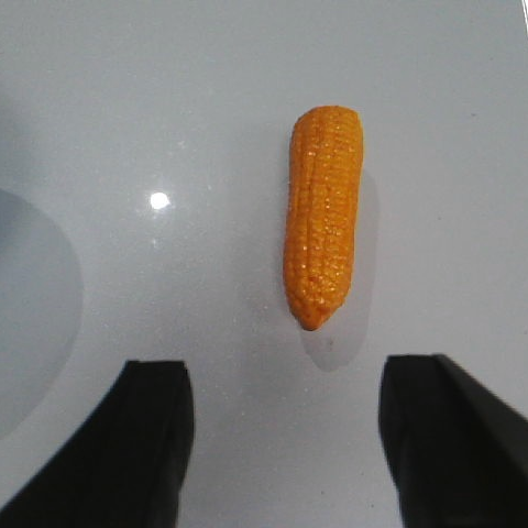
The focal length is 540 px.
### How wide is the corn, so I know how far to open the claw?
about 0.037 meters

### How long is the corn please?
about 0.131 meters

